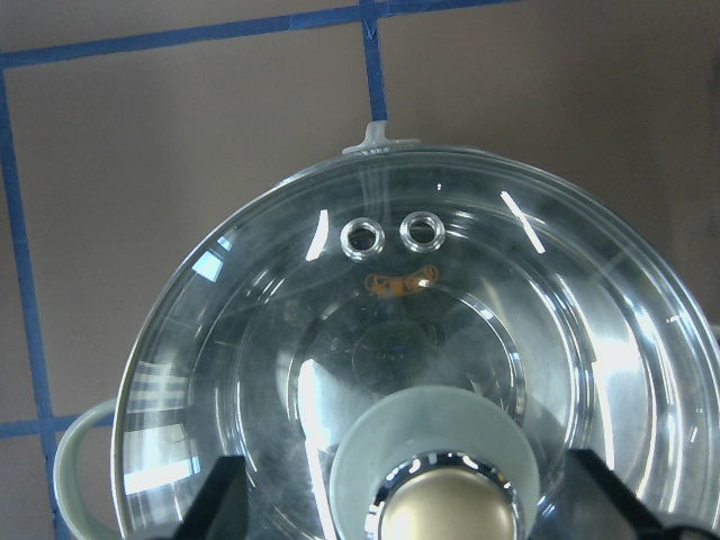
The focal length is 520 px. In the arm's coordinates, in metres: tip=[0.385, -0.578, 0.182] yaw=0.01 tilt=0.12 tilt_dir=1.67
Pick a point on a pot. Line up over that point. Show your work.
Pot: pixel (433, 286)
Where the gripper would land: (402, 462)
Error right in the picture ≈ 0.024 m
Error up in the picture ≈ 0.053 m
Picture right, in the arm's axes = (cos(yaw), sin(yaw)) = (cos(0.01), sin(0.01)) = (1.000, 0.010)
Picture up, in the arm's axes = (-sin(yaw), cos(yaw)) = (-0.010, 1.000)
Move = error right × picture right + error up × picture up = 0.024 × (1.000, 0.010) + 0.053 × (-0.010, 1.000) = (0.023, 0.053) m
New position = tip + move = (0.385, -0.578) + (0.023, 0.053) = (0.408, -0.525) m
Length of the move = √(0.023² + 0.053²) = 0.058 m
Already lined up (within 0.02 m)? 0.058 ≥ 0.02, so no
